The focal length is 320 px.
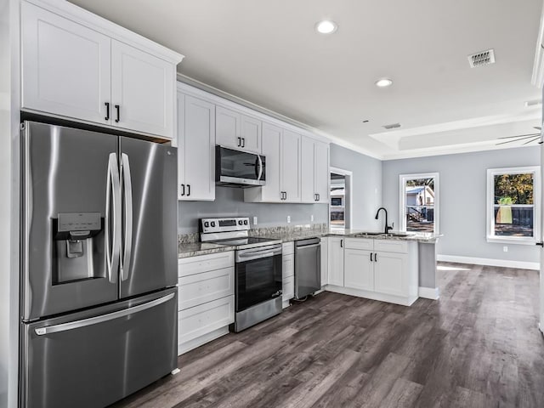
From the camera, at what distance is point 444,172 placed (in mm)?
7410

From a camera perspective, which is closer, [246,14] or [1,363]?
[1,363]

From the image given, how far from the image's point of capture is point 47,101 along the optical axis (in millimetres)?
1823

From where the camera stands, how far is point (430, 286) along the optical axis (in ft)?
14.5

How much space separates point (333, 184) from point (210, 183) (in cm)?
465

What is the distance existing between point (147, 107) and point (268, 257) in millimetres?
1955

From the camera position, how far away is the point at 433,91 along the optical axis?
382 cm

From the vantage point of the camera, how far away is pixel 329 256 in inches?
187

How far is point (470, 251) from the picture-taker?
7031 mm

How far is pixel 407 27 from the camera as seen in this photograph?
97.2 inches

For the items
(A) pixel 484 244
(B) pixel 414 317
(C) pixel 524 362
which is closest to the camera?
(C) pixel 524 362

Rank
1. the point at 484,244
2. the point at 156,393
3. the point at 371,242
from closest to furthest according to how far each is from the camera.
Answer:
the point at 156,393 < the point at 371,242 < the point at 484,244

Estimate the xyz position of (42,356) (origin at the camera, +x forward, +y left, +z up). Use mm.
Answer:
(1698, 1222, -811)

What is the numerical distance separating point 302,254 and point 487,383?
2.28 meters

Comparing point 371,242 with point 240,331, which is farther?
point 371,242

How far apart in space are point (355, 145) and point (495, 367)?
16.8 ft

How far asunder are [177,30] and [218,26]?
329mm

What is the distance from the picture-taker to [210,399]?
213 centimetres

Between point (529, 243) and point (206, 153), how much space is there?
6709 millimetres

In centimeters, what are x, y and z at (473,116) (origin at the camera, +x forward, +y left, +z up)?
(498, -314, 136)

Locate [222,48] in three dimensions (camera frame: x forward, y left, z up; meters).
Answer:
(2.80, 0.44, 1.36)

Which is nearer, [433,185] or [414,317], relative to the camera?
[414,317]

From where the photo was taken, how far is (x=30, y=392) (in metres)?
1.66
